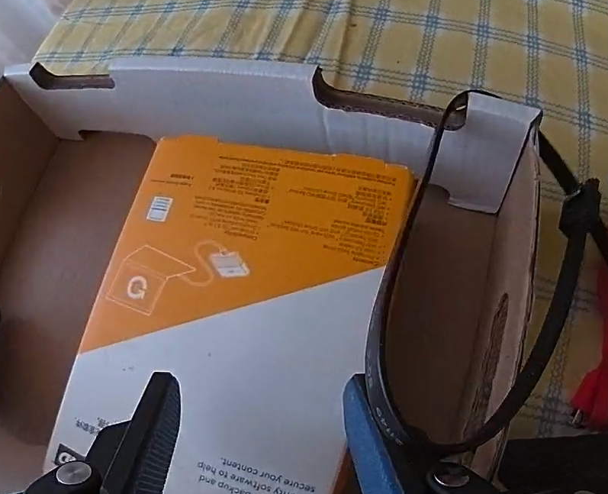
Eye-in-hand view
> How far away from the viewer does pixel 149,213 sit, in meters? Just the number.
0.170
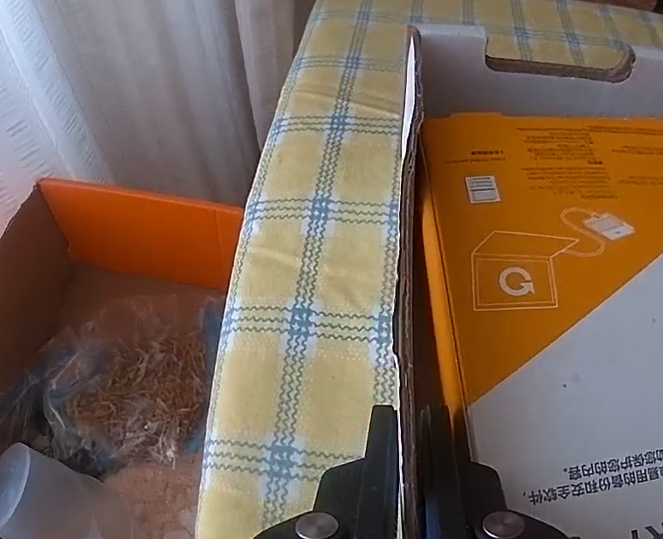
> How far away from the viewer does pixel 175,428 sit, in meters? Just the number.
0.285
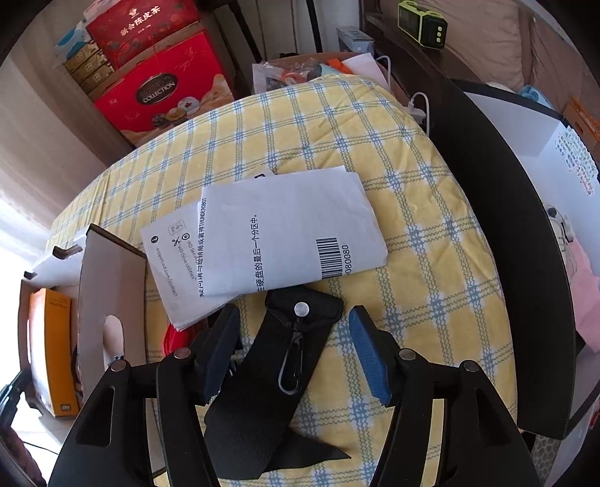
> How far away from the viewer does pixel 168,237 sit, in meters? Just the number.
0.130
